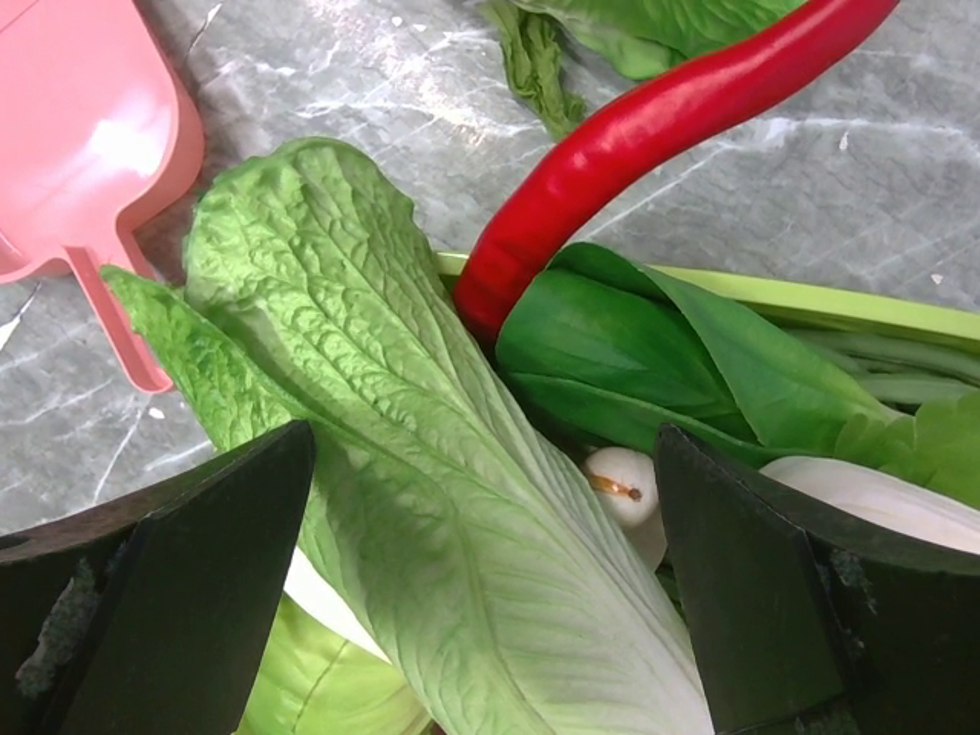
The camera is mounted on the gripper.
Moving the dustpan at (100, 123) toward the red chili at (720, 91): is that a move to the left or to the right in this view?
right
Could you check if the lime green tray at (793, 305) is to the left or right of the dustpan at (100, 123) in this image?
right
If the robot picked up the red chili at (720, 91), which way would it have to carry it in the image to reach the lime green tray at (793, 305), down or up?
down
